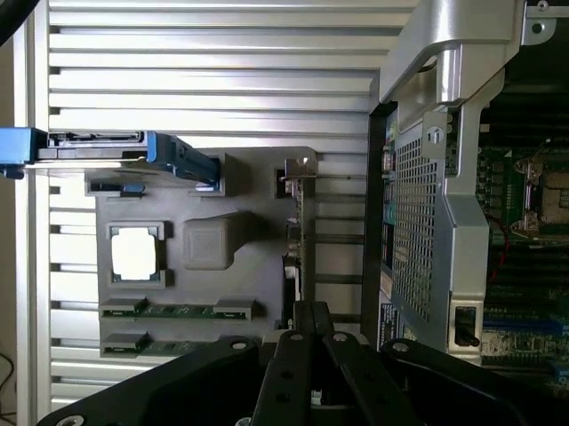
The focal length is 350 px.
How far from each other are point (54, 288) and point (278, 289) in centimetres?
23.5

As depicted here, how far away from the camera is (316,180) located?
1.127 feet

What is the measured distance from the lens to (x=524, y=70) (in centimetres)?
26.3

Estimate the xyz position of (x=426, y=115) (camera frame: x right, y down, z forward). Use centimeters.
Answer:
(7.4, -5.3, 18.1)

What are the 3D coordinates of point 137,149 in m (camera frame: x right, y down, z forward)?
(-0.079, -0.037, 0.189)

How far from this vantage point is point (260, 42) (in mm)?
338

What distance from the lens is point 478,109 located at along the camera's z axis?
0.593ft

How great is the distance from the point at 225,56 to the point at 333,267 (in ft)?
0.766

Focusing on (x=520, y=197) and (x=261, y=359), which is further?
(x=520, y=197)

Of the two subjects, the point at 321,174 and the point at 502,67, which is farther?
the point at 321,174

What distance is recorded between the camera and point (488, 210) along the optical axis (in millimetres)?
314

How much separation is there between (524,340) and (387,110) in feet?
0.803

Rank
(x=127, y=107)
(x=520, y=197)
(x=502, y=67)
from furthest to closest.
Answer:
1. (x=127, y=107)
2. (x=520, y=197)
3. (x=502, y=67)

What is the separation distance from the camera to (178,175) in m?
0.219

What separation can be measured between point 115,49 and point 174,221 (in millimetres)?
184

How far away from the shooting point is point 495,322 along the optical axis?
0.319 metres

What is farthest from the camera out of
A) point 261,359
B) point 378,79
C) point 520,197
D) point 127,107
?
point 127,107

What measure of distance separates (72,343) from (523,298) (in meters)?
0.447

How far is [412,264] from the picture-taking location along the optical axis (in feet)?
0.781

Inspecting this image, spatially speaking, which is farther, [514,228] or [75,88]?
[75,88]

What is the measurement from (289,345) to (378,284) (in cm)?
24.1

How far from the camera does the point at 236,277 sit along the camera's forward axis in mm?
344

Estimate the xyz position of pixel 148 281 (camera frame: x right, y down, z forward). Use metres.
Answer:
(-0.131, 0.063, 0.339)
